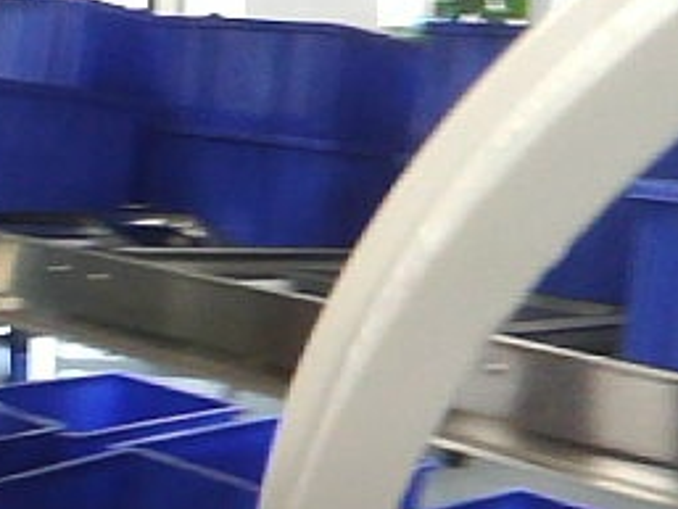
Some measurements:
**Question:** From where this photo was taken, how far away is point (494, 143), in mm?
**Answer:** Somewhere near 83 millimetres.

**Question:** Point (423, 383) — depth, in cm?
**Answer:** It's roughly 8.5 centimetres from the lens.

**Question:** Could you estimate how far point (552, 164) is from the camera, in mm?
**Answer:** That's 81 millimetres.

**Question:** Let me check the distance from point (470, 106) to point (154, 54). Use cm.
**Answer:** They're about 160.7 centimetres apart.

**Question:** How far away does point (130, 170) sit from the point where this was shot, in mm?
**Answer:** Its depth is about 1797 millimetres.

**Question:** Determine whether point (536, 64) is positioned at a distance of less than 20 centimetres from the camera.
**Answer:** Yes

